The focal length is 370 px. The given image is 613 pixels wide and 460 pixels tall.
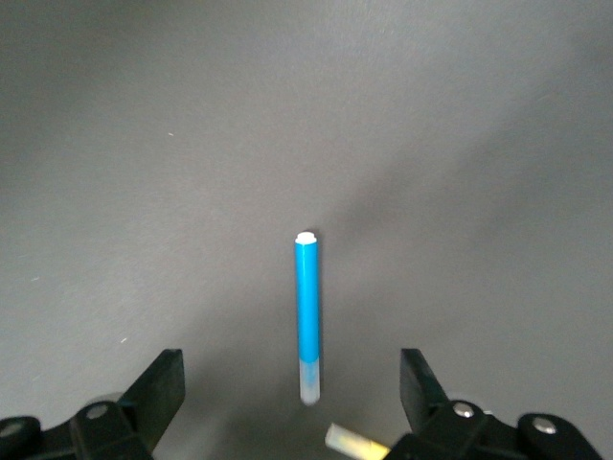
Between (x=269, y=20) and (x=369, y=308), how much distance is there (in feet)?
0.701

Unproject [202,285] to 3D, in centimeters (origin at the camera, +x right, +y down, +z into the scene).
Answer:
(-8.0, 4.0, 27.9)

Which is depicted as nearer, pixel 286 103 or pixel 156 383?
pixel 156 383

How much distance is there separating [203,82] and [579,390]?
36.5cm

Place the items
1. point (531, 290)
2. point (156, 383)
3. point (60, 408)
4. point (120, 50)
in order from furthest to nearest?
point (60, 408)
point (531, 290)
point (120, 50)
point (156, 383)

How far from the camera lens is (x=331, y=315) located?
0.923 ft

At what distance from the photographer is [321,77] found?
251mm

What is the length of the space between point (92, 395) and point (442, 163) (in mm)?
328

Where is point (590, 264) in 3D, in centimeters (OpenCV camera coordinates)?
(20.7, 2.4, 27.0)

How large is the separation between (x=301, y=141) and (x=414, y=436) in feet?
0.680

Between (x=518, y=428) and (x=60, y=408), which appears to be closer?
(x=518, y=428)

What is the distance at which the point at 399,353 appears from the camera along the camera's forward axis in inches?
11.24

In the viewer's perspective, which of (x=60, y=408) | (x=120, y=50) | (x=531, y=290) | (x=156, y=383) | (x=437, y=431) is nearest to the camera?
(x=437, y=431)

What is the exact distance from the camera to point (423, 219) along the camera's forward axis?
267 millimetres

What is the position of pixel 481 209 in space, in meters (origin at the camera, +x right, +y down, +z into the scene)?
(0.123, -0.016, 0.265)

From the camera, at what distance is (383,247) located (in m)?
0.271

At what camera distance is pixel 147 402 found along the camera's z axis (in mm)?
119

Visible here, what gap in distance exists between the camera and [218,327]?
28.5 centimetres

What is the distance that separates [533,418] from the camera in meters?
0.098

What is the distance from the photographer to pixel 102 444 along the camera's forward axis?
87mm

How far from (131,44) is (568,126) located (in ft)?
0.999

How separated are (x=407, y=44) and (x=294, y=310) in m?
0.203

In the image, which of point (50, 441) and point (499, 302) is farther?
point (499, 302)
